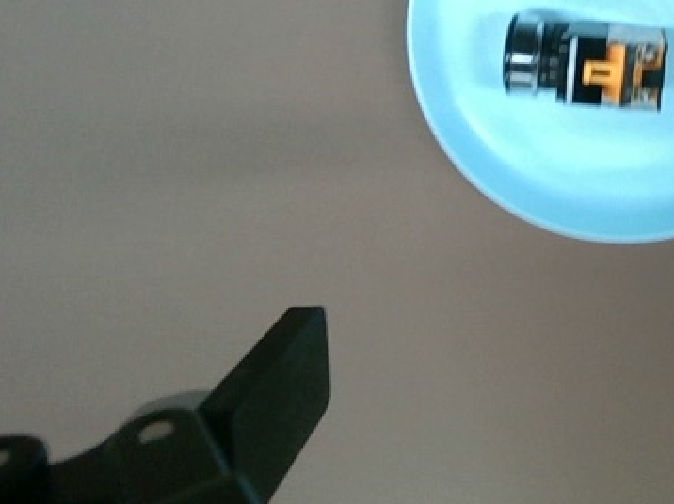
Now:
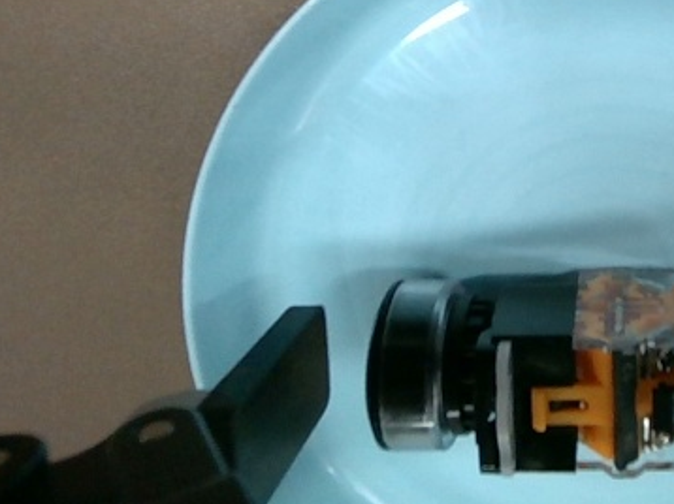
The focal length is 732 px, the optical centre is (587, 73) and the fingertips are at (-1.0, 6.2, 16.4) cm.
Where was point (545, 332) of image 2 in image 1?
[594, 36]
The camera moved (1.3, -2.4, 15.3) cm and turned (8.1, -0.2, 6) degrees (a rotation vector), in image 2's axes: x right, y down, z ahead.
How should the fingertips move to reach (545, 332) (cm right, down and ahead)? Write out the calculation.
Same point in image 1: (594, 36)
Lens distortion: small
Corrected for the turn = (594, 36) rotated by (-8.1, 0.2, -6) degrees = (598, 139)
Parallax in y = 139 - 332 = -193 px
Pixels from centre = 139 - 73 = 66 px
Depth = (focal length × move down - pixels from centre × move ahead) / parallax = (732 × (-2.4) - 66 × 15.3) / (-193) = (-1756.8 - 1009.8) / (-193) = -2766.6 / (-193) = 14.3 cm
Right of the camera = (x - centre x) × depth / focal length = (545 - 587) × 14.3 / 732 = -0.8 cm
Down from the camera = (y - centre y) × depth / focal length = (332 - 73) × 14.3 / 732 = 5.1 cm
From the fingertips = (right, down, depth) - fingertips = (-0.8, 5.1, 14.3) - (-1.0, 6.2, 16.4) = (0.2, -1.1, -2.1) cm
Would closing now pinch that exact spot? maybe
